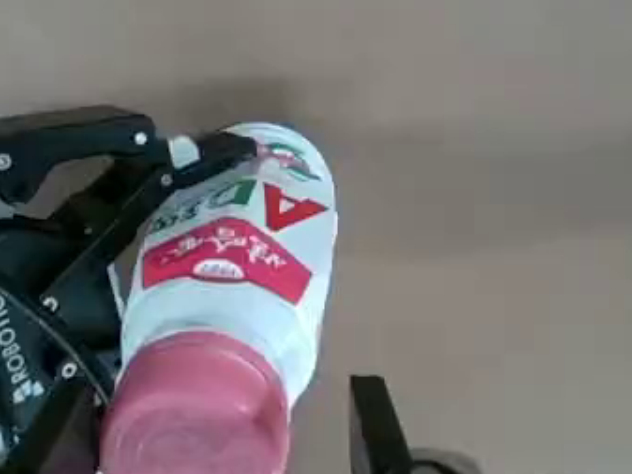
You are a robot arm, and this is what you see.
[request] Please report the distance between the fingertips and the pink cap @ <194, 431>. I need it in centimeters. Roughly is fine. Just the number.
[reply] 1
